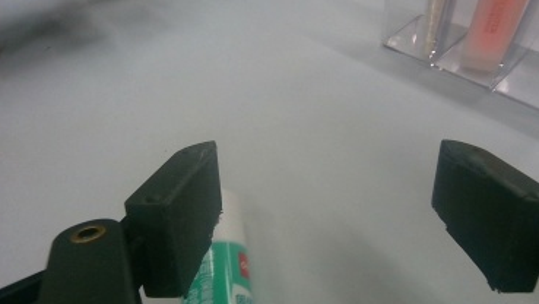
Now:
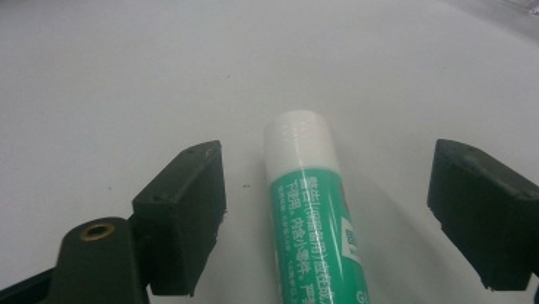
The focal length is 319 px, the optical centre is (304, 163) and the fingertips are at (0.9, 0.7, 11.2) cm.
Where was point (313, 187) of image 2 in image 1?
[210, 259]
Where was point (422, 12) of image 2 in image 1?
[341, 73]
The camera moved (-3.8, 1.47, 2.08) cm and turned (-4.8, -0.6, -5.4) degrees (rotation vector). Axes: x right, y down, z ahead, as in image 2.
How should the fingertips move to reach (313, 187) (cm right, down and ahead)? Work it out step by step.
Same point in image 1: (210, 259)
Lens distortion: small
Corrected for the turn = (210, 259) rotated by (4.8, 0.6, 5.4) degrees = (208, 221)
Parallax in x = 208 - 313 = -105 px
Pixels from centre = 208 - 304 = -96 px
Depth = (focal length * move right - pixels from centre * move ahead) / parallax = (319 * (-3.8) - (-96) * 2.08) / (-105) = (-1212.2 - (-199.68)) / (-105) = -1012.52 / (-105) = 9.6 cm
Right of the camera = (x - centre x) * depth / focal length = (313 - 304) * 9.6 / 319 = 0.3 cm
Down from the camera = (y - centre y) * depth / focal length = (187 - 163) * 9.6 / 319 = 0.7 cm
From the fingertips = (right, down, depth) - fingertips = (0.3, 0.7, 9.6) - (0.9, 0.7, 11.2) = (-0.6, 0.0, -1.6) cm
Would the fingertips close on that exact spot? yes
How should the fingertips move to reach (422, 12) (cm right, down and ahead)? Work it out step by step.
Same point in image 1: (341, 73)
Lens distortion: small
Corrected for the turn = (341, 73) rotated by (4.8, 0.6, 5.4) degrees = (355, 47)
Parallax in x = 355 - 422 = -67 px
Pixels from centre = 355 - 304 = 51 px
Depth = (focal length * move right - pixels from centre * move ahead) / parallax = (319 * (-3.8) - 51 * 2.08) / (-67) = (-1212.2 - 106.08) / (-67) = -1318.28 / (-67) = 19.7 cm
Right of the camera = (x - centre x) * depth / focal length = (422 - 304) * 19.7 / 319 = 7.3 cm
Down from the camera = (y - centre y) * depth / focal length = (12 - 163) * 19.7 / 319 = -9.3 cm
From the fingertips = (right, down, depth) - fingertips = (7.3, -9.3, 19.7) - (0.9, 0.7, 11.2) = (6.4, -10.0, 8.5) cm
Would the fingertips close on that exact spot? no
